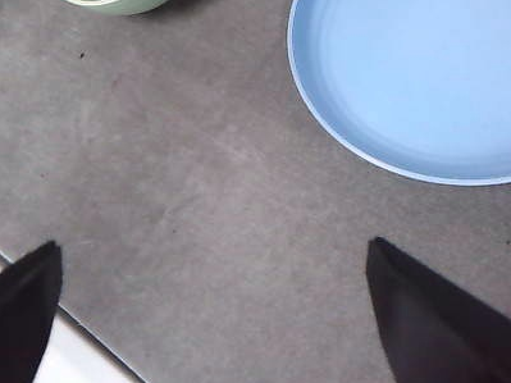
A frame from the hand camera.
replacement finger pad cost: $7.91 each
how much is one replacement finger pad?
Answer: $7.91
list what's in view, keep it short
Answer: blue dish, pale green item, grey-brown surface, dark gripper fingers, white area at lower left
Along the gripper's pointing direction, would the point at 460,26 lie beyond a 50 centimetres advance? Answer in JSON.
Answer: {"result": false}
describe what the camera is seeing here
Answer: A gripper's dark fingers are over a grey-brown surface, with part of a round blue dish at the top right and the edge of a pale green item at the top left.
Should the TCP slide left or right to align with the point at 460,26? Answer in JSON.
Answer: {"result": "right"}
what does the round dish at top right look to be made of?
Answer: probably plastic
